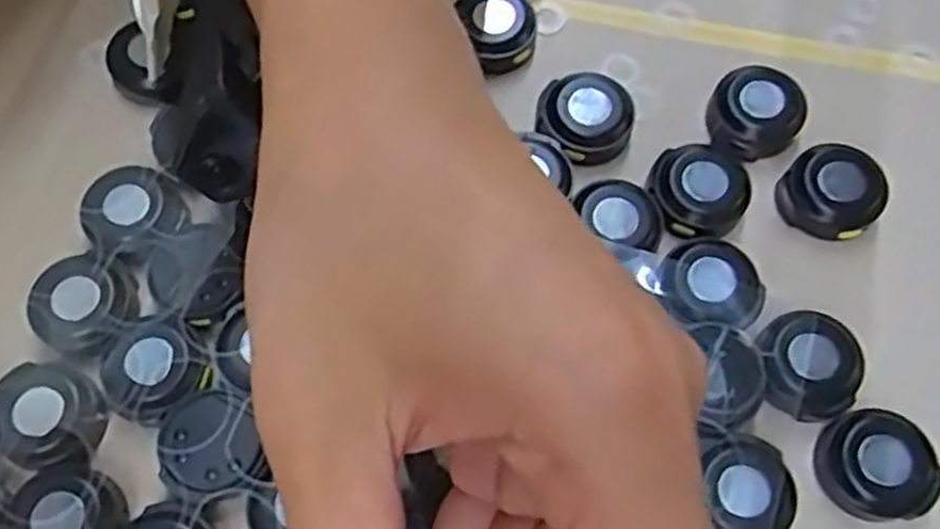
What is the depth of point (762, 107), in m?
0.267
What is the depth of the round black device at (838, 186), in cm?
26.4
